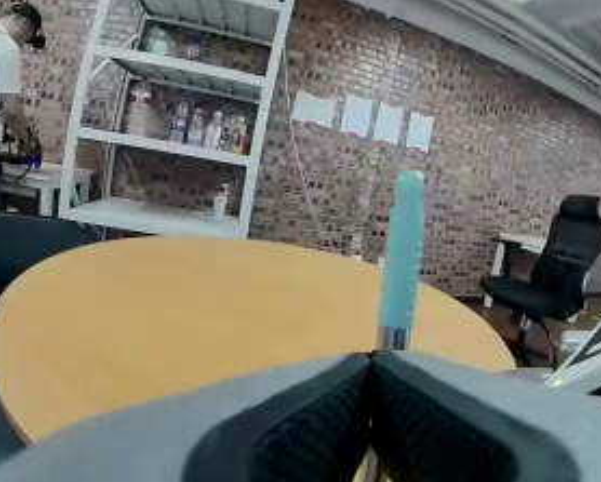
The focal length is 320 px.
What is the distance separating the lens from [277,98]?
219.3cm

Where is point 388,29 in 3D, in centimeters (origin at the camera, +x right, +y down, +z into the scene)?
(63.3, -166.1, 216.1)

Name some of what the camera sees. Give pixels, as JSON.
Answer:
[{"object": "pole", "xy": [394, 260]}]

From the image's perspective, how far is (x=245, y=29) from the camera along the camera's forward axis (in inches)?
75.64

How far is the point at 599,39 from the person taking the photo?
199.1 centimetres

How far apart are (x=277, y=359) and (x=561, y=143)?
372.8cm

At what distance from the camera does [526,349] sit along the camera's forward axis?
1.75 m

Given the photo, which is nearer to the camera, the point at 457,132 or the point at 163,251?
the point at 163,251

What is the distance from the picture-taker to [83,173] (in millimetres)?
2053

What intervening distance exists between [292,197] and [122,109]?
1332 millimetres

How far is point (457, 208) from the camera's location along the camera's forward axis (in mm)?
2643

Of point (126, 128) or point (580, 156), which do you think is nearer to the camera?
point (126, 128)

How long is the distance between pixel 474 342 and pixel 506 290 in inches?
55.49

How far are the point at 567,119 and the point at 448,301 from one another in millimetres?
3353

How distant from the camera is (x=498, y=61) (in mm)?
2352

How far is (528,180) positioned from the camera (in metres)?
2.71

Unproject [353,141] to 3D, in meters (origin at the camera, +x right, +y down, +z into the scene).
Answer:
(0.385, -0.750, 2.354)

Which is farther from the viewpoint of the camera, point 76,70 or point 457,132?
point 457,132
